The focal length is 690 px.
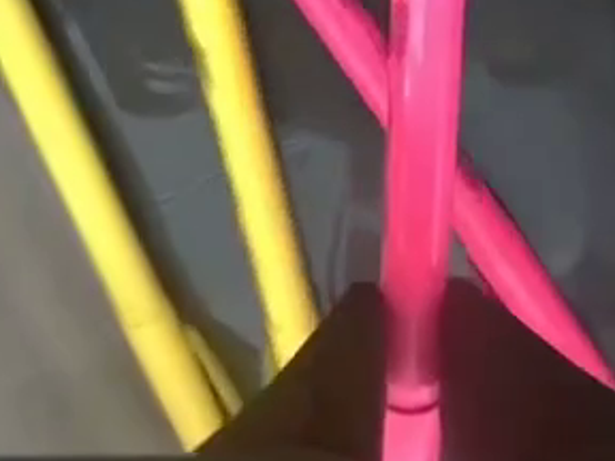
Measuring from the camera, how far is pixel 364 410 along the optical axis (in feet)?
0.218

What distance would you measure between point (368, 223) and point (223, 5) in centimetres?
5.8

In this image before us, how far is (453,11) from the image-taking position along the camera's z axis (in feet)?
0.286

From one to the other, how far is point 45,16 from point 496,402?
0.367 ft

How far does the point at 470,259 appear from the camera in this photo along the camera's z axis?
0.158 meters

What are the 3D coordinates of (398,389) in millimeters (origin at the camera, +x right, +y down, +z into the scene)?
(13, 23, 102)

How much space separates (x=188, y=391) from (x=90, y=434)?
4.0cm

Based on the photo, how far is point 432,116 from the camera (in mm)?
91

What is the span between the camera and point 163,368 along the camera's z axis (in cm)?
16.6

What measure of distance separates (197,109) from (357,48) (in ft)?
0.120

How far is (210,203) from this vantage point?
155 millimetres

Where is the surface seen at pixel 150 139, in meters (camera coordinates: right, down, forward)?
(-0.033, -0.019, 0.148)

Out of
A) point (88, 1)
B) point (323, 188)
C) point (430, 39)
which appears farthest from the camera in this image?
point (323, 188)

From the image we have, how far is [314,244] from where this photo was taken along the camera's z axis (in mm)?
161

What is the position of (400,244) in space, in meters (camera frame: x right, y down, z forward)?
(0.013, 0.002, 0.097)

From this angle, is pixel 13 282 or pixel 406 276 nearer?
pixel 406 276

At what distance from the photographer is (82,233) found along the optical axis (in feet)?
0.498

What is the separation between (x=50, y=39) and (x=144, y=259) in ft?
0.166

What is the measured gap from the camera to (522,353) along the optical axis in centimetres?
7.8

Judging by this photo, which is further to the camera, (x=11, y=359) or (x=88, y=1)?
(x=11, y=359)

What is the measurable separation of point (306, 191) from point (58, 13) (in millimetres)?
62

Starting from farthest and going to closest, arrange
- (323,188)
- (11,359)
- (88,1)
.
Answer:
(11,359) > (323,188) > (88,1)
